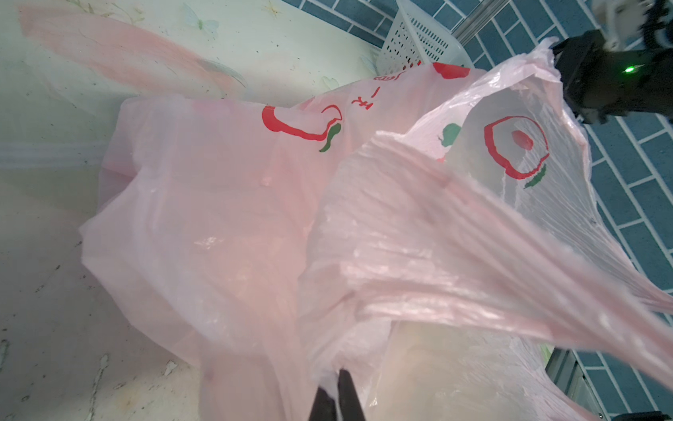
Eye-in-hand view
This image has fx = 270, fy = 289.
<question>I'd like the distance from the camera to the point at (x=405, y=20).
A: 48.6 cm B: 27.3 cm</question>
<answer>A</answer>
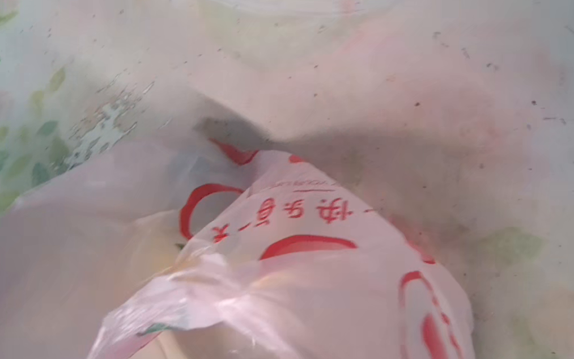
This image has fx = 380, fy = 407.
<question>I'd like the distance from the camera to the point at (x=526, y=326).
A: 30.4 cm B: 43.9 cm</question>
<answer>A</answer>
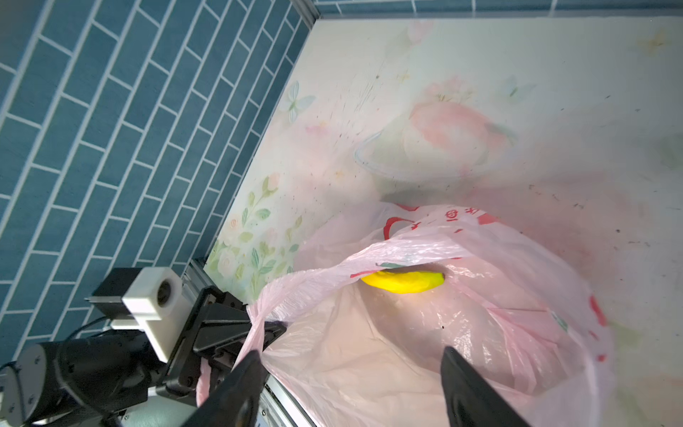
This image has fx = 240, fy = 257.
<question>I'd like the distance from the camera to the point at (x=515, y=183).
A: 52.1 cm B: 35.5 cm</question>
<answer>B</answer>
